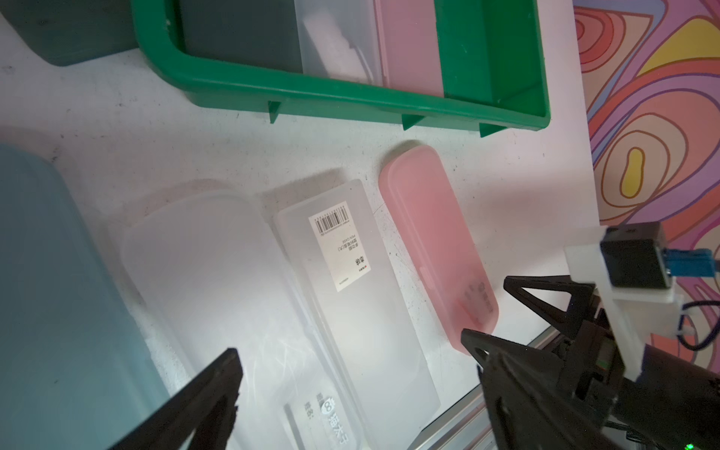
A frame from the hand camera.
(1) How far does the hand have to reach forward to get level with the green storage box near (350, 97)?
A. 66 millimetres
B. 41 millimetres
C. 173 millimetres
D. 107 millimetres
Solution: D
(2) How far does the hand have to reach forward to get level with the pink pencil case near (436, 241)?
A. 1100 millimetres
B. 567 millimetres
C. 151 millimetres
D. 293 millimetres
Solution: C
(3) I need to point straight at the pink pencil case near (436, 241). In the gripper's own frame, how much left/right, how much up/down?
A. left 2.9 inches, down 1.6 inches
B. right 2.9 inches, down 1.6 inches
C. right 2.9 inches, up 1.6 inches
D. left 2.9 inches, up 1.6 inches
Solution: B
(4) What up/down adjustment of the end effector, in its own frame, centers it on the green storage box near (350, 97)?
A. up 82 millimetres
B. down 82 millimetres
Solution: A
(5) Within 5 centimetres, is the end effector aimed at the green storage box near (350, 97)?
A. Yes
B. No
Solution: B
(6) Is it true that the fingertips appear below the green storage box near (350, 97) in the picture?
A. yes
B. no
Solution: A
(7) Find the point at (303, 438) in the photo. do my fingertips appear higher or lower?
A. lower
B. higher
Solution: B
